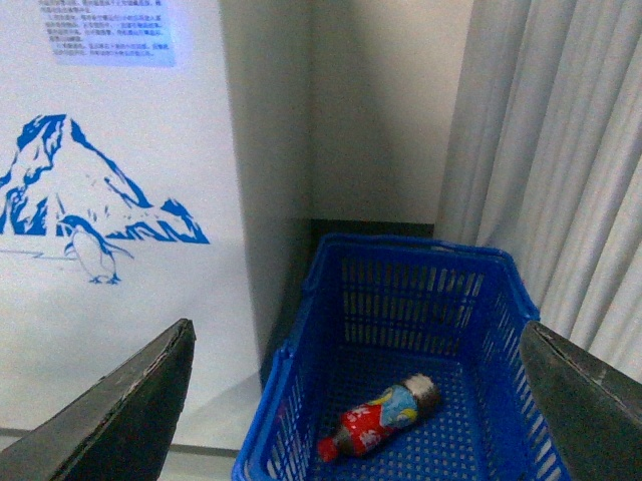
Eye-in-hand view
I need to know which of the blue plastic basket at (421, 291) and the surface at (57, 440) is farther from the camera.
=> The blue plastic basket at (421, 291) is further away.
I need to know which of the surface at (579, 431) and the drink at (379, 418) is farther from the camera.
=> The drink at (379, 418) is further away.
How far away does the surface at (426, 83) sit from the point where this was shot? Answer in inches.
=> 29.6 inches, roughly.
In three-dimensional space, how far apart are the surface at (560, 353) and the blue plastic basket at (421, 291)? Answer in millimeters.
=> Close to 643 millimeters.
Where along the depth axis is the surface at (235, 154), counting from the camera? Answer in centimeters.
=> The camera is 33.7 centimeters from the surface at (235, 154).
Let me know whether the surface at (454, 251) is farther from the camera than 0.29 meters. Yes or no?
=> yes
